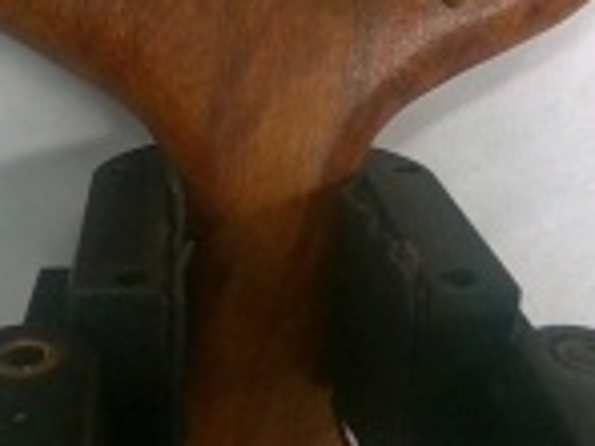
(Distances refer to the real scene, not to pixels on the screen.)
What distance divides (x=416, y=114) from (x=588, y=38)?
0.076ft

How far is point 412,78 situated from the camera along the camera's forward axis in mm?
87

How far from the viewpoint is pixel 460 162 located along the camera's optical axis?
111 mm

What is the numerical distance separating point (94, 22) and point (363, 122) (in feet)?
0.091

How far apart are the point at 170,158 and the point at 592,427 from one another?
4.4 centimetres

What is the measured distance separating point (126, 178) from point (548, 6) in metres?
0.044

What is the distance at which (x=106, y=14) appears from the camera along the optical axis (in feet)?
0.266

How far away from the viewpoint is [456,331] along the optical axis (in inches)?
2.86

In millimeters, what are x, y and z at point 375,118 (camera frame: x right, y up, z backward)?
(7, 10, -87)

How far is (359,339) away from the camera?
83 mm

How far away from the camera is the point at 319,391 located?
8.9 centimetres

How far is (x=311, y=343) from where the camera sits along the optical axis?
8.9 cm

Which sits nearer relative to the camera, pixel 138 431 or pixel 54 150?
pixel 138 431

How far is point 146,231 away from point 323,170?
20mm

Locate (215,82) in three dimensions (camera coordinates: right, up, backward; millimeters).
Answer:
(-8, 14, -83)

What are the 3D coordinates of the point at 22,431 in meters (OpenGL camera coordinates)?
(-0.019, -0.015, -0.060)

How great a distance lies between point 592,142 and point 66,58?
67 mm

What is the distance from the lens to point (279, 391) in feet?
0.288

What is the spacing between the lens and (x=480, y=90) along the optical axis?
0.110 m
